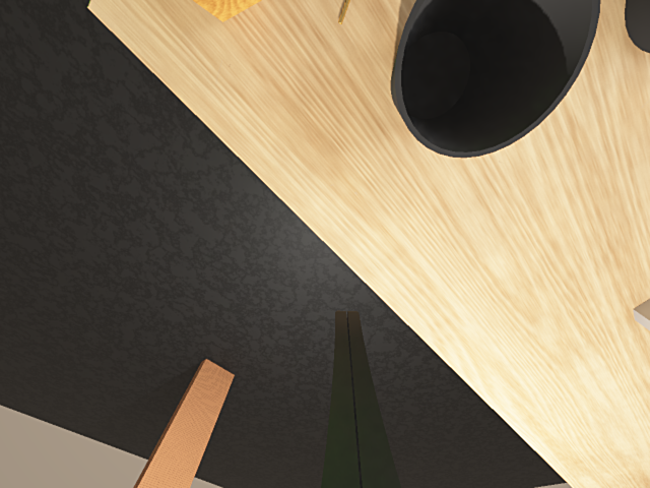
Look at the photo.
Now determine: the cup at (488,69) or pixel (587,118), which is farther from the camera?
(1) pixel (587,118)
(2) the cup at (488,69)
(1)

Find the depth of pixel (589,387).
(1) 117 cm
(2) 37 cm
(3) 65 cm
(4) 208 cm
(2)

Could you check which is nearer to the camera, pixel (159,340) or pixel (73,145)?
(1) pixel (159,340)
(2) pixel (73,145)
(2)

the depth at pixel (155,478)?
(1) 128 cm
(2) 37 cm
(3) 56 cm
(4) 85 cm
(1)

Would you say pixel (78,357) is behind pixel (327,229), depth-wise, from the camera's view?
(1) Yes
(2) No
(1)

